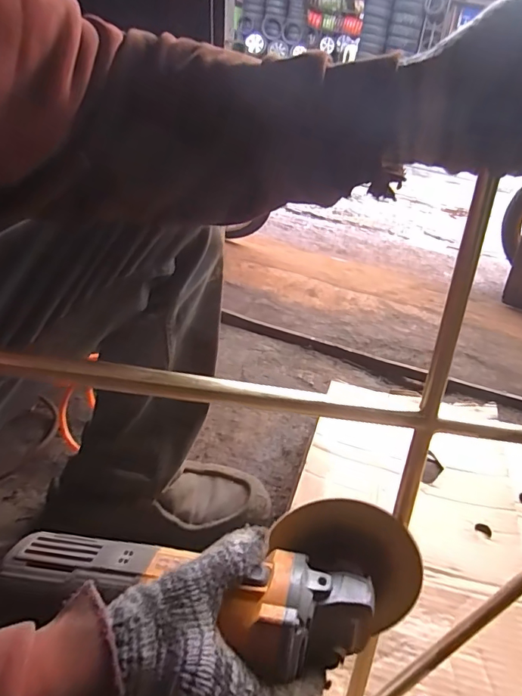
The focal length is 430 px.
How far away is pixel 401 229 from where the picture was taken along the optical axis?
1.97 metres

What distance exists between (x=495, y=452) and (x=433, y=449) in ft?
0.34

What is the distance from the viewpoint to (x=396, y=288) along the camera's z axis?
135.2 cm

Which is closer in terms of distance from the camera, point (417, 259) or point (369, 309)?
point (369, 309)

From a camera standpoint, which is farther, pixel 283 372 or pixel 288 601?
pixel 283 372

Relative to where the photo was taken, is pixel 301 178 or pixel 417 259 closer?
pixel 301 178

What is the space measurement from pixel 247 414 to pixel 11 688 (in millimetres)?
585

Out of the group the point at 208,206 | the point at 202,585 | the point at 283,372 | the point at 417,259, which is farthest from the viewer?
the point at 417,259

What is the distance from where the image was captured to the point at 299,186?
1.047 ft

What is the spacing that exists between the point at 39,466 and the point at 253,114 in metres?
0.64

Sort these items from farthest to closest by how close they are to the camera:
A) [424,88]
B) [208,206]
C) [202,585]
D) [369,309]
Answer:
[369,309] > [208,206] > [202,585] > [424,88]

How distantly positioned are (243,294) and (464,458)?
65.8cm

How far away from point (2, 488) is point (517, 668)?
0.69 metres

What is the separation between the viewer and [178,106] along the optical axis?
0.30 m

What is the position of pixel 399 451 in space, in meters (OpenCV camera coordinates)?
(0.235, 0.161, 0.720)

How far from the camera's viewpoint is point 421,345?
1.02m

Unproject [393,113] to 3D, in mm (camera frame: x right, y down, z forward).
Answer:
(86, -155, 250)

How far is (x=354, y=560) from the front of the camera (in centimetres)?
36.2

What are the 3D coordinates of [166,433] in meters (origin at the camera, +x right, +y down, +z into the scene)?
(-0.103, 0.093, 0.584)

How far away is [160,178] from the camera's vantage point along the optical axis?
33.7cm

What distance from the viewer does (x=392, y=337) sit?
1023 millimetres

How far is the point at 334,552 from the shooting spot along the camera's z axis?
1.188 feet

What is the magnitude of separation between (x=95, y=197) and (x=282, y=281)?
2.943 feet
